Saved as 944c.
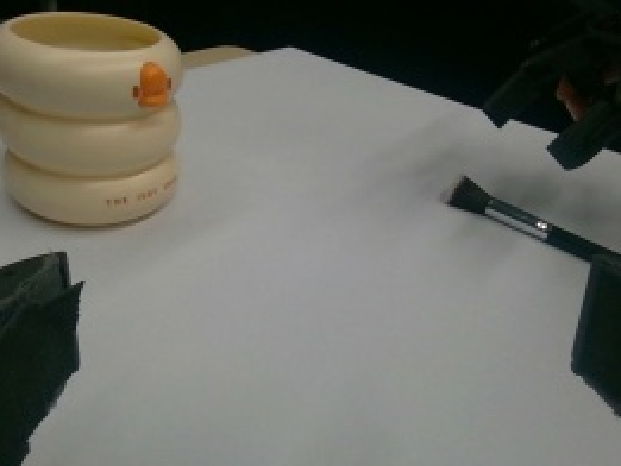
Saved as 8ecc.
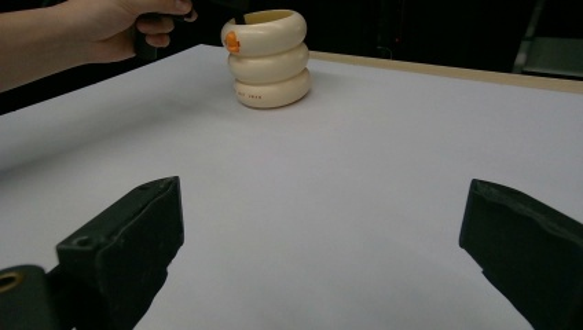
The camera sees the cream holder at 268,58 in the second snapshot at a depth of 33.9 cm.
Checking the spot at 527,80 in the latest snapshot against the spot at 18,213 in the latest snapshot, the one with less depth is the spot at 18,213 in the latest snapshot.
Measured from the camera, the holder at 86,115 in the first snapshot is 25.1 cm away.
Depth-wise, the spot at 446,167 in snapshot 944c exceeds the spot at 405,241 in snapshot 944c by 10.9 cm.
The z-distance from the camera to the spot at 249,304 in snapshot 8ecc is 17.5 cm.
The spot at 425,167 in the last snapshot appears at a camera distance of 25.1 cm.
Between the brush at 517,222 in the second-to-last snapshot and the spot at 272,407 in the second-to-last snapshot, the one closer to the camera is the spot at 272,407 in the second-to-last snapshot.
